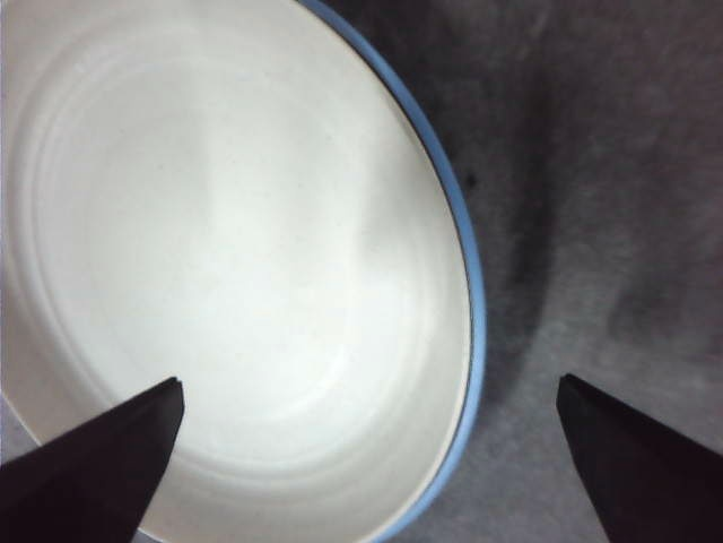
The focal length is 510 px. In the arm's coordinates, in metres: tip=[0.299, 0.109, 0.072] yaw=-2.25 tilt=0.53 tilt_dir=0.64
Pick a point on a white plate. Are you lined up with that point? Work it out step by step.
White plate: pixel (229, 223)
Spot straight below the gripper: (434, 342)
Gap right in the picture ≈ -0.080 m
Gap up in the picture ≈ 0.029 m
Picture right, in the arm's axes = (cos(yaw), sin(yaw)) = (cos(-2.25), sin(-2.25)) = (-0.628, -0.778)
Picture up, in the arm's axes = (-sin(yaw), cos(yaw)) = (0.778, -0.628)
Move = gap right * picture right + gap up * picture up = -0.080 * (-0.628, -0.778) + 0.029 * (0.778, -0.628) = (0.073, 0.044) m
Target = tip + move = (0.299, 0.109) + (0.073, 0.044) = (0.372, 0.153) m
Distance to move = sqrt(0.073^2 + 0.044^2) = 0.085 m
Lined up (within 0.02 m)? 0.085 >= 0.02, so no
